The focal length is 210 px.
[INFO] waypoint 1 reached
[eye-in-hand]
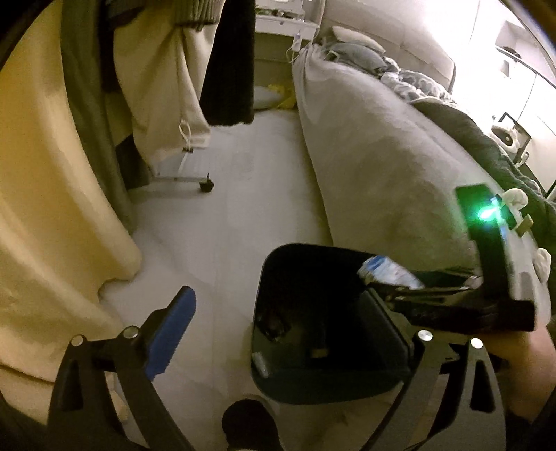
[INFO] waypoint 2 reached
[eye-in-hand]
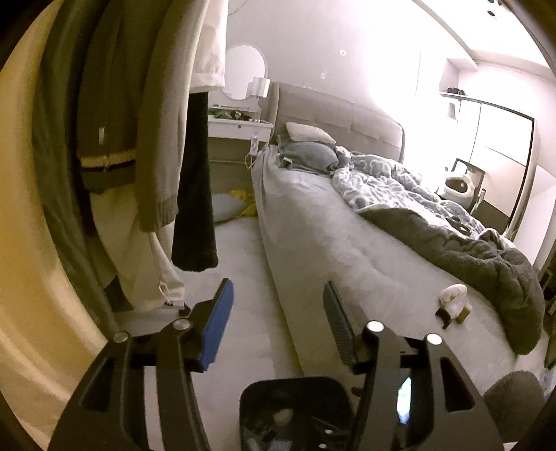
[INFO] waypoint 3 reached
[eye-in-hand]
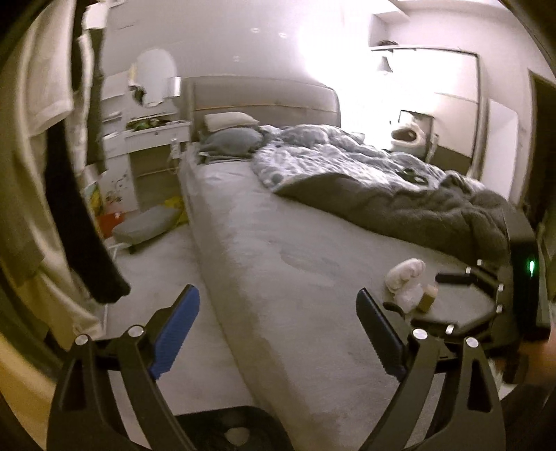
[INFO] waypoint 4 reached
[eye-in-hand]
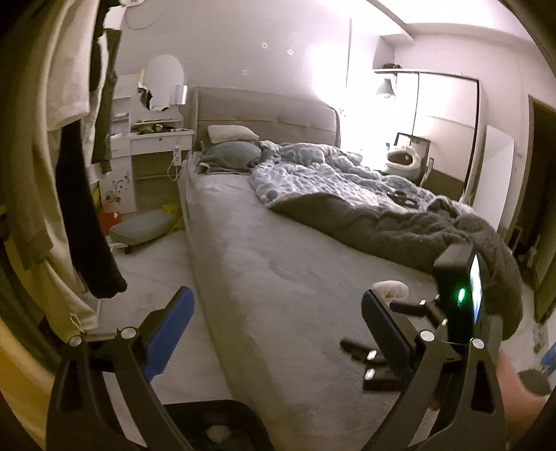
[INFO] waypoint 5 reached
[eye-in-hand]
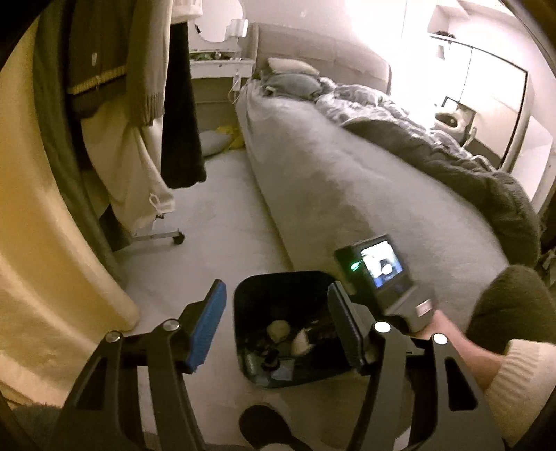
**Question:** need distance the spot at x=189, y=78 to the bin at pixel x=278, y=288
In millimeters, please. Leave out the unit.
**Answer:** 550

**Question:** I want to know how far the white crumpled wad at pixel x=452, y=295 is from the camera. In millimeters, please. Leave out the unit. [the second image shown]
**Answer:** 346

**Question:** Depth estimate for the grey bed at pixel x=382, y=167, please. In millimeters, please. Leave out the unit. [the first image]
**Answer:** 377

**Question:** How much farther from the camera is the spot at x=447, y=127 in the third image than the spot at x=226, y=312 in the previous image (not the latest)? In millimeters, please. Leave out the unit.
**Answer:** 1031

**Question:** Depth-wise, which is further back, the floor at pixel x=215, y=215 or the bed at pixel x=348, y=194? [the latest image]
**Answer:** floor

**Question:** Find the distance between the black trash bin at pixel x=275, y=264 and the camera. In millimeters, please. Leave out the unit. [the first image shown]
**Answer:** 306

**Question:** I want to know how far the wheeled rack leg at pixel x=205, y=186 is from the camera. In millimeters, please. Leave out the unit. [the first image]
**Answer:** 691

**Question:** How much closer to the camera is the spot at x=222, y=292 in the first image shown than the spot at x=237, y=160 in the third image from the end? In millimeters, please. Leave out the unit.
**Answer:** 586

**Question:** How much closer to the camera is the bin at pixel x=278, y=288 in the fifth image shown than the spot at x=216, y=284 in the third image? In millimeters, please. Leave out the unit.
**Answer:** 129

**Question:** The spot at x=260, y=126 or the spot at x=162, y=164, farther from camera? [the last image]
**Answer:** spot at x=260, y=126

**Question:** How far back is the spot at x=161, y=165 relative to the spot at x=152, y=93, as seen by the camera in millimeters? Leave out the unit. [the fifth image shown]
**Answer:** 278

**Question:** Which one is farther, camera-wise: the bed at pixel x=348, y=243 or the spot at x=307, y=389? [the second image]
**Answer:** bed at pixel x=348, y=243

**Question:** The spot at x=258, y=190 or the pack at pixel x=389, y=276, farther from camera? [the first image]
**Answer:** spot at x=258, y=190

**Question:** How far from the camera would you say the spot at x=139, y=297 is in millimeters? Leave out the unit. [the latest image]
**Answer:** 586

